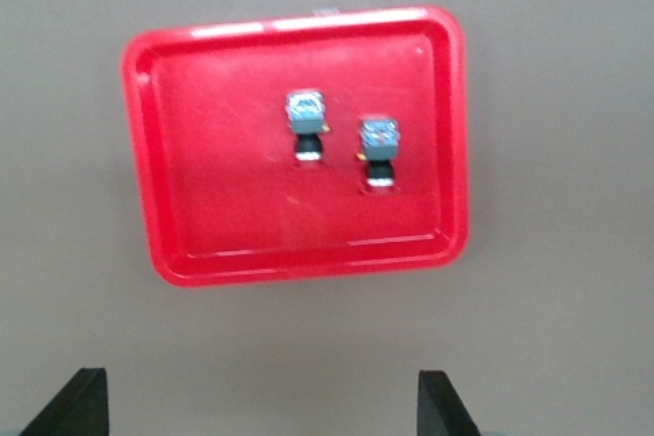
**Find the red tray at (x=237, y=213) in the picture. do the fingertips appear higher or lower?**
lower

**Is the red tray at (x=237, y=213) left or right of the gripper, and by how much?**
5.6 cm to the left

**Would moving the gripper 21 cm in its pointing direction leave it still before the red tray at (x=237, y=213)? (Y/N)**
Y

